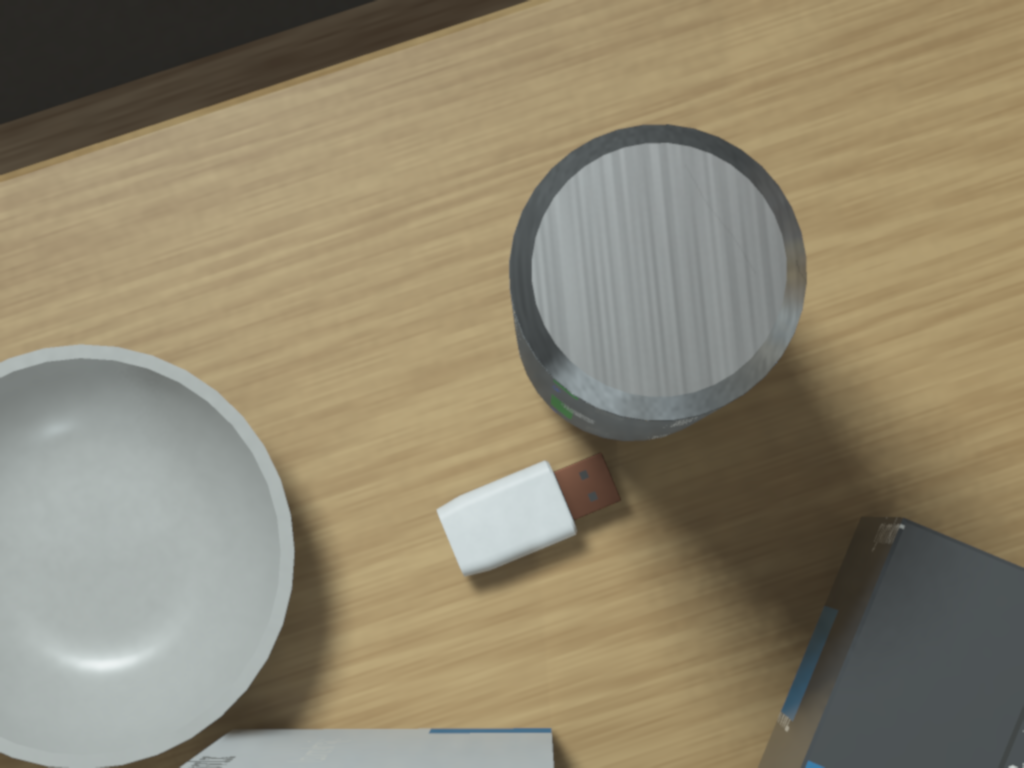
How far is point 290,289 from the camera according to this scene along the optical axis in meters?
0.567

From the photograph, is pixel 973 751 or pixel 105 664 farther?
pixel 105 664

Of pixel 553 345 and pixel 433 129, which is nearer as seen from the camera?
pixel 553 345

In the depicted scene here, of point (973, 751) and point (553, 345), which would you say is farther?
point (973, 751)

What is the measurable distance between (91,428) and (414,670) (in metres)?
0.092

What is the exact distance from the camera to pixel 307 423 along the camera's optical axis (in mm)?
566

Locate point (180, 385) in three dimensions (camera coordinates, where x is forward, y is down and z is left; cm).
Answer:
(54.2, 0.0, 7.3)

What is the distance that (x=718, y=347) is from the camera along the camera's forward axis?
43.1 centimetres

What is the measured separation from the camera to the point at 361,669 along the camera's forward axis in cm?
56.3

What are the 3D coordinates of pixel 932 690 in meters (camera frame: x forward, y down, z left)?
(0.494, 0.062, -0.085)

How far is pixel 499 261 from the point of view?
567 mm

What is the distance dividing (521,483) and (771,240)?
0.138 m

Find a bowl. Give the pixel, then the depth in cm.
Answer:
(129, 556), 56.0 cm

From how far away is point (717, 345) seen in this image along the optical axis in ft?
1.415

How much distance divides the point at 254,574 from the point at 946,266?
0.174 meters

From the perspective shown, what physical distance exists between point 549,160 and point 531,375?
0.216 ft

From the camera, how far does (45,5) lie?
125.6 cm

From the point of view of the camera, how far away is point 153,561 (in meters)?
0.560
